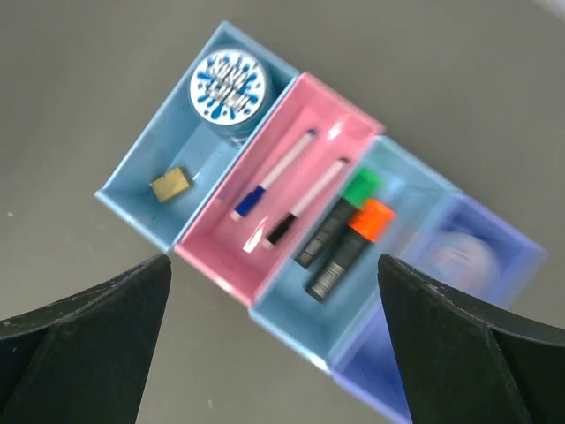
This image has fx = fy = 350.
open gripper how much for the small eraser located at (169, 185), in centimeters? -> roughly 2.2 centimeters
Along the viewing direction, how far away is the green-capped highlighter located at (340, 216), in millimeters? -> roughly 315 millimeters
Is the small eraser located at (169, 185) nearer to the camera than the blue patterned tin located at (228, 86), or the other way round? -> the blue patterned tin
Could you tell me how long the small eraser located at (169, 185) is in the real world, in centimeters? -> roughly 3.3 centimeters
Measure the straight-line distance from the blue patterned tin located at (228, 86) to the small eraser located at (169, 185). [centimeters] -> roughly 11.3 centimeters
